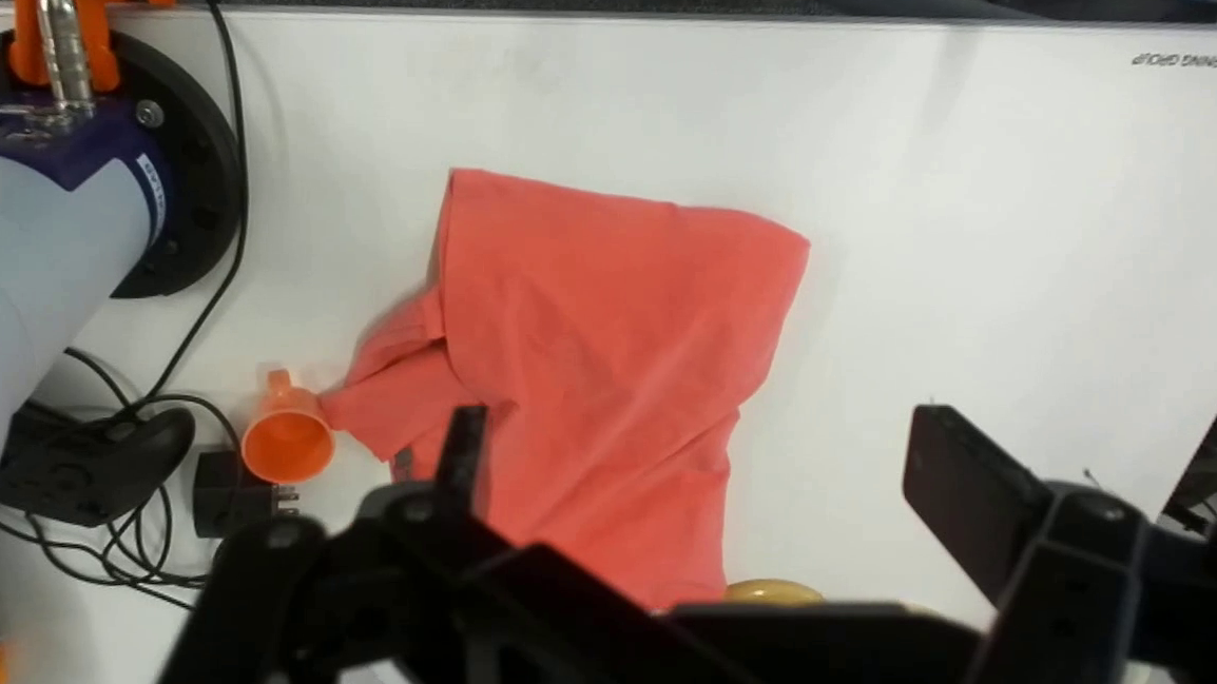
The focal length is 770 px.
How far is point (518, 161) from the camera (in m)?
0.47
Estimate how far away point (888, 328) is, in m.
0.56
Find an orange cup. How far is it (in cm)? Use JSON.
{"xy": [289, 449], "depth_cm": 52.3}
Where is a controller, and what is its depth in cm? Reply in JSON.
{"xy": [83, 466], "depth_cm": 49.6}
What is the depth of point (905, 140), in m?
0.49
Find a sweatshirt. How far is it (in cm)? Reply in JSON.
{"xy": [604, 330], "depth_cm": 49.8}
